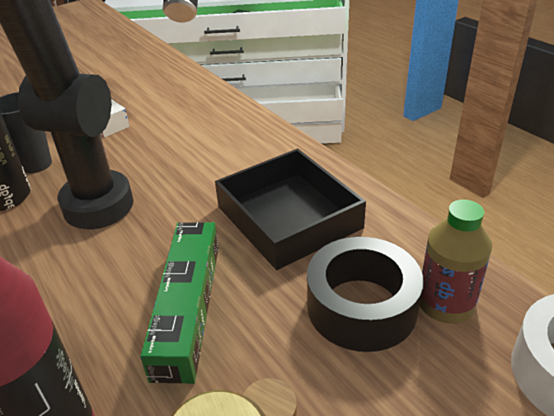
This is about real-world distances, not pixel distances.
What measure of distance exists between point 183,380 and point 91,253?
0.23 m

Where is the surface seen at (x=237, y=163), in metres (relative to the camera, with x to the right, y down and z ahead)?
(-0.057, -0.064, 0.801)

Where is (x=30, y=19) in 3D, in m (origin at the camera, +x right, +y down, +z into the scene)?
(-0.241, -0.184, 0.532)

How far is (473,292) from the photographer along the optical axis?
53.8 cm

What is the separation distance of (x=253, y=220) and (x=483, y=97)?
1.22m

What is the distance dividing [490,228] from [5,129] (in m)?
1.40

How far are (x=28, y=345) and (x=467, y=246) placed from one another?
37.1cm

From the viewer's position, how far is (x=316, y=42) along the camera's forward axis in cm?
190.3

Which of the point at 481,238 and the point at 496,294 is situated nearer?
the point at 481,238

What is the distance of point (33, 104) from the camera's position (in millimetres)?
606

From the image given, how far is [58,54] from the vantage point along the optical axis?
1.872 feet

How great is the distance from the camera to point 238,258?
2.123 ft

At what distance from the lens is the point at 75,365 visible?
53.8 cm

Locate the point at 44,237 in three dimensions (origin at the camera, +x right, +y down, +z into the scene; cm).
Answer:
(-29.6, 3.7, 69.2)

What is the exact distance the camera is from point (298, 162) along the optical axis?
75.3 centimetres

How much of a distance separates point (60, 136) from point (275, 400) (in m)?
0.39

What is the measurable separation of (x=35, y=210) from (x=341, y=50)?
145.1 centimetres

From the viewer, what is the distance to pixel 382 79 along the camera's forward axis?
2.47 m

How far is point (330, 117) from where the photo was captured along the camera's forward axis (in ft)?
6.45
